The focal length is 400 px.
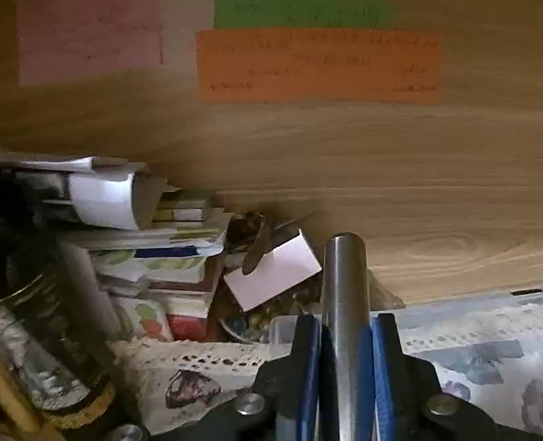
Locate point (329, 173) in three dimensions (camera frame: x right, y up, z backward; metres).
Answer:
(0.051, 0.041, -0.353)

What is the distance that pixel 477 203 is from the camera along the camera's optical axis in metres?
0.362

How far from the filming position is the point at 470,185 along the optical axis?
0.353m

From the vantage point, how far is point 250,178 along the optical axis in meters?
0.356

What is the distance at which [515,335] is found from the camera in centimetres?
32.3

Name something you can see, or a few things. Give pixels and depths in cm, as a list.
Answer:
- silver metal cylinder (340, 326): 11.7 cm

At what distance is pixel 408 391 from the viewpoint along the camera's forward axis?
0.080m

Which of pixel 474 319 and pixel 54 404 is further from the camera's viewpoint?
pixel 474 319

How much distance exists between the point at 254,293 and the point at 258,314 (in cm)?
2.1

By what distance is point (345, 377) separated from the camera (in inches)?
4.06

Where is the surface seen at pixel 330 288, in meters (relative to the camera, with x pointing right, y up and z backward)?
(0.019, -0.023, -0.133)

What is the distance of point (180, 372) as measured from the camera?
301 mm

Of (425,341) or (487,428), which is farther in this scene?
(425,341)

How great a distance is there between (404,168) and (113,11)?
292 mm

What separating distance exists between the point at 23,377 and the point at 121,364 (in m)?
0.093

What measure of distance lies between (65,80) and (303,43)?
21.3 centimetres

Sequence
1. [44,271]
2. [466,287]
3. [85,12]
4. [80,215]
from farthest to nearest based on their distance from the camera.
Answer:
[466,287], [85,12], [80,215], [44,271]

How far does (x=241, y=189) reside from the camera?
0.362 meters
